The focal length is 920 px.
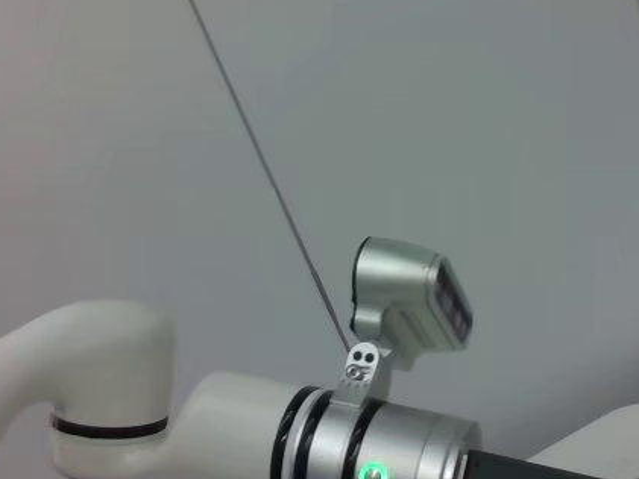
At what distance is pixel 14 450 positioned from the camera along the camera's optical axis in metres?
0.776

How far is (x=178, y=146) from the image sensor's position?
0.787 m

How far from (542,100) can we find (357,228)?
8.49 inches

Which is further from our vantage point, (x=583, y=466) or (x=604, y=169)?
(x=604, y=169)

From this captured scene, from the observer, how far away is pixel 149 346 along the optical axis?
0.496 m

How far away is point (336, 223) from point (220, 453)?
0.373 meters

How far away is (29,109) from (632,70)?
0.548 m

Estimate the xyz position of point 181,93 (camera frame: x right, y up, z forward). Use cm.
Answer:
(-11.6, 12.4, 78.4)

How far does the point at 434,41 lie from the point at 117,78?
0.280 meters

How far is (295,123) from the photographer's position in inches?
31.78

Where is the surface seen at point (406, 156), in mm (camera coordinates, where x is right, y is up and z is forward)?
(79, 75, 830)

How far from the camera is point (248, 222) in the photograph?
805 mm

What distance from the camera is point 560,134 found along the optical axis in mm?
859

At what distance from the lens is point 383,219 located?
2.723ft

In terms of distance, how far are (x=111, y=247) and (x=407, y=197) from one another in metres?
0.262

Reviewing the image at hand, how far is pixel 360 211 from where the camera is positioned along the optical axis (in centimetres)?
82.5

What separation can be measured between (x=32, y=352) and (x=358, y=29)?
0.450 metres

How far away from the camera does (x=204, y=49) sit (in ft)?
2.577

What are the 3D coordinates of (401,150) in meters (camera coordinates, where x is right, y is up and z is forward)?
(0.074, 0.081, 0.829)

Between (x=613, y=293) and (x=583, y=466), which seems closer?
(x=583, y=466)
